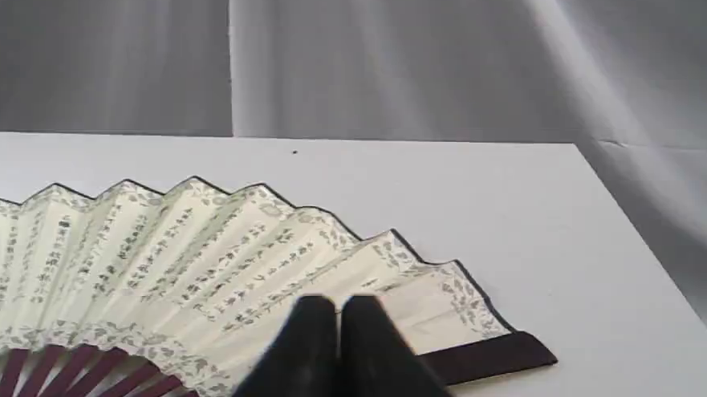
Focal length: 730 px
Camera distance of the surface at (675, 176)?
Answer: 156.3 cm
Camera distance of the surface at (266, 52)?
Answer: 140.6 cm
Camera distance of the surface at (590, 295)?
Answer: 48.3 cm
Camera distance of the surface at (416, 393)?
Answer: 8.4 cm
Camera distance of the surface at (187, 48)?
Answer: 140.7 cm
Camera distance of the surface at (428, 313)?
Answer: 45.1 cm
